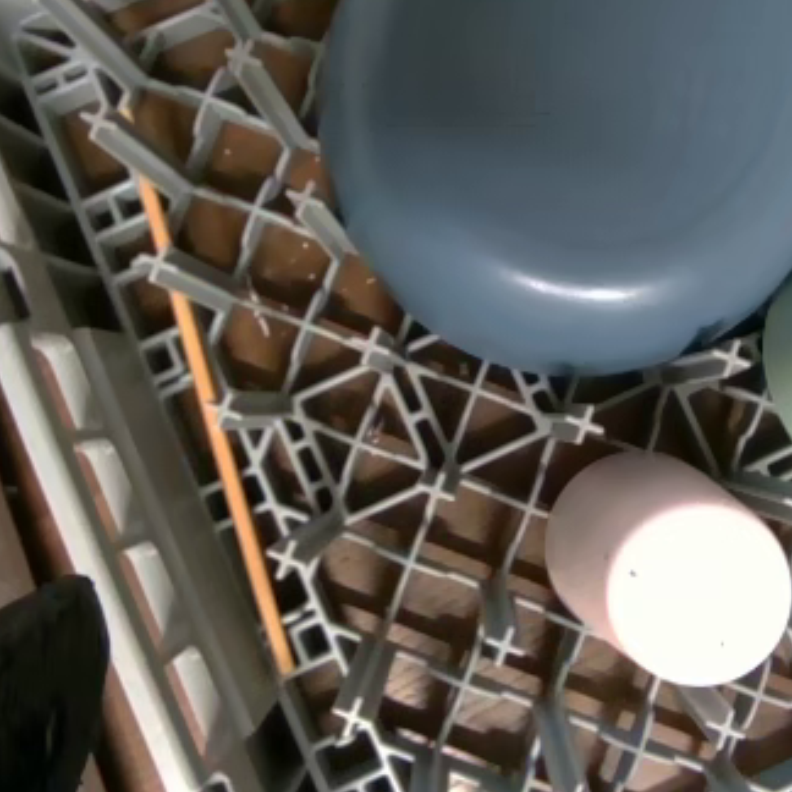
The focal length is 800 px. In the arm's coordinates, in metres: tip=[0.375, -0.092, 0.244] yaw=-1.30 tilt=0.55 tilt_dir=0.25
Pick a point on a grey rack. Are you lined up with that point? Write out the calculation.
Grey rack: at (407, 443)
Going straight down, the gripper lands at: (475, 500)
Error right in the picture ~ -0.029 m
Error up in the picture ~ 0.024 m
Picture right, in the arm's axes = (cos(yaw), sin(yaw)) = (cos(-1.30), sin(-1.30)) = (0.267, -0.964)
Picture up, in the arm's axes = (-sin(yaw), cos(yaw)) = (0.964, 0.267)
Move = error right * picture right + error up * picture up = -0.029 * (0.267, -0.964) + 0.024 * (0.964, 0.267) = (0.015, 0.034) m
Goal = tip + move = (0.375, -0.092) + (0.015, 0.034) = (0.390, -0.058) m
Distance to move = sqrt(0.015**2 + 0.034**2) = 0.037 m
Lined up (within 0.02 m)? 0.037 >= 0.02, so no
